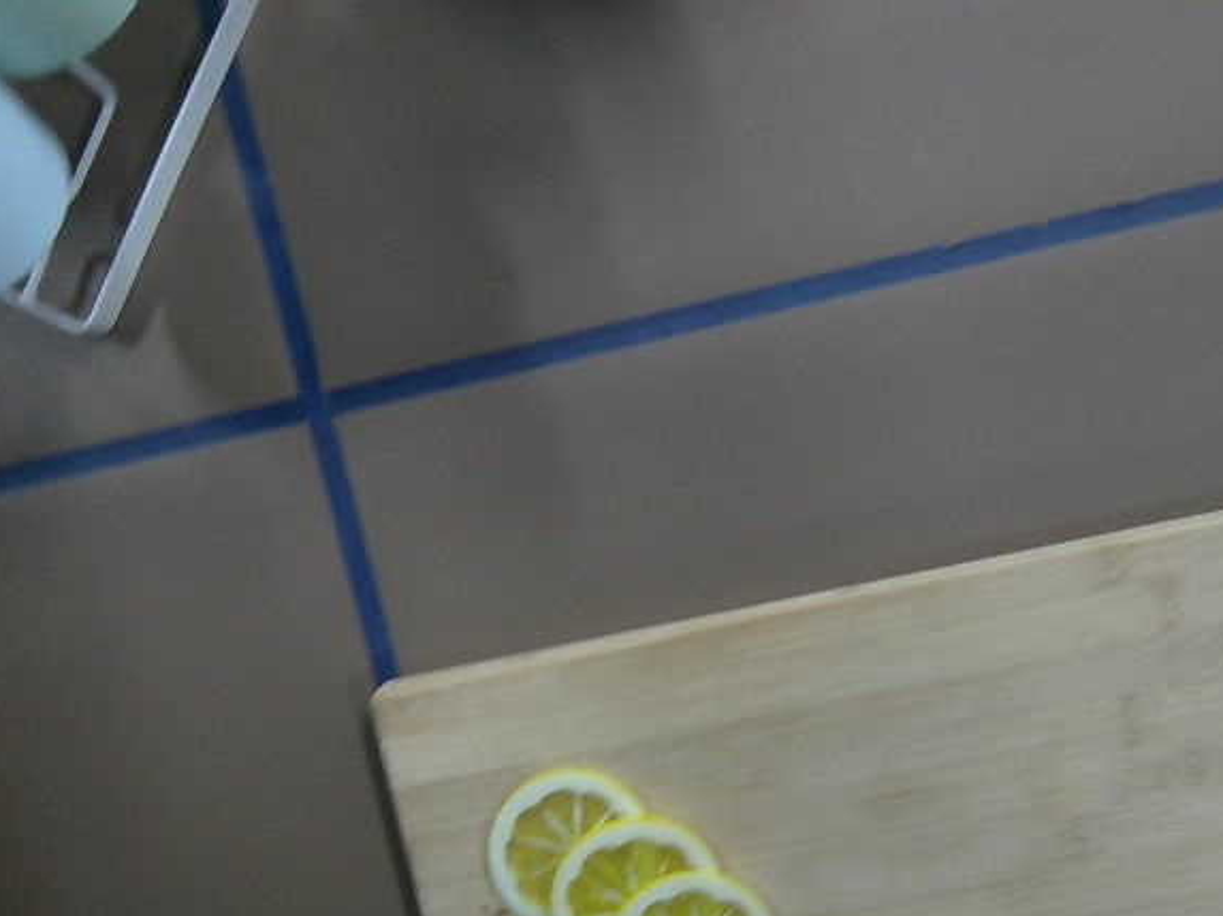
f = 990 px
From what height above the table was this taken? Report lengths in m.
0.37 meters
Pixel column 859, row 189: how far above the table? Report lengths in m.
0.00 meters
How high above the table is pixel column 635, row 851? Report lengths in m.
0.02 meters
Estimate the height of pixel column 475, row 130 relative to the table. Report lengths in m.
0.00 meters
